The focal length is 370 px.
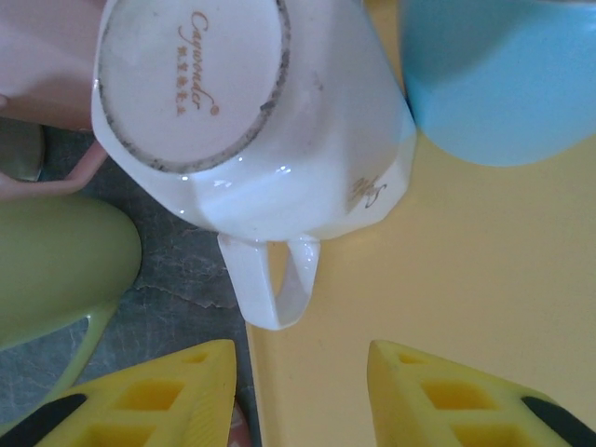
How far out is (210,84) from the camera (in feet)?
0.244

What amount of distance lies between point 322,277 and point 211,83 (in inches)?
4.90

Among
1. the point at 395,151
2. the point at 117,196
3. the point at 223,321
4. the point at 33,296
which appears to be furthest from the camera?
the point at 117,196

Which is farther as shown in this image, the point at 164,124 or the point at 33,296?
the point at 33,296

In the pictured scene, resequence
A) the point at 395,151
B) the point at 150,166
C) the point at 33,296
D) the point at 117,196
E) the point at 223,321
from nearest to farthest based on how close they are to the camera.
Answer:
the point at 150,166 → the point at 395,151 → the point at 33,296 → the point at 223,321 → the point at 117,196

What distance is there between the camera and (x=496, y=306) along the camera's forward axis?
155mm

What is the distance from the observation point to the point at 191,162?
7.3 cm

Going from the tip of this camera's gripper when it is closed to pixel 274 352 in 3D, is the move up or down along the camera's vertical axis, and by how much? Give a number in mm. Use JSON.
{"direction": "down", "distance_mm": 34}

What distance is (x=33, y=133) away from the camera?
0.239 meters

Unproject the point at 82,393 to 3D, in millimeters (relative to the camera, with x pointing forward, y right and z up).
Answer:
(64, -39, -31)

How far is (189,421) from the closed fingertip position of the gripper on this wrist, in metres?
0.040

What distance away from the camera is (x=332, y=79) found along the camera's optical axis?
2.70 inches

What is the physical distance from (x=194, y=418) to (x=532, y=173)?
15.5 cm

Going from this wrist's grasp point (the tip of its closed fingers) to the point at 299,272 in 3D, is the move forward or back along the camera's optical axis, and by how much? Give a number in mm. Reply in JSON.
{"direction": "forward", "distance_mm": 73}

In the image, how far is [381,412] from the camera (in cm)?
8.0

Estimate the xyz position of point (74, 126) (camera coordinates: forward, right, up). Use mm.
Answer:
(172, -108, 45)

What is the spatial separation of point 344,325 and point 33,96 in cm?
16.3

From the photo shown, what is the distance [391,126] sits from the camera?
0.095 metres

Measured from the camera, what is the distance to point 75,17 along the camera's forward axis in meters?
0.134

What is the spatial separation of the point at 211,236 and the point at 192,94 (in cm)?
13.5

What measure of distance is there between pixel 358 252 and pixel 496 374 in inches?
3.09

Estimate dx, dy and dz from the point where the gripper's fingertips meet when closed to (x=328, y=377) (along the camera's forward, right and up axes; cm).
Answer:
(8.6, 1.3, -4.3)

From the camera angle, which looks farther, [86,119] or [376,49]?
[86,119]

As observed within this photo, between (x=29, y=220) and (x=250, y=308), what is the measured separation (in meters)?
0.104

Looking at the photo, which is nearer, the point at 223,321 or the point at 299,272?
the point at 299,272

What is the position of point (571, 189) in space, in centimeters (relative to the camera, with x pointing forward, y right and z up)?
(14.6, 10.9, 1.3)

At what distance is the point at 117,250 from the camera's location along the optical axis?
198mm
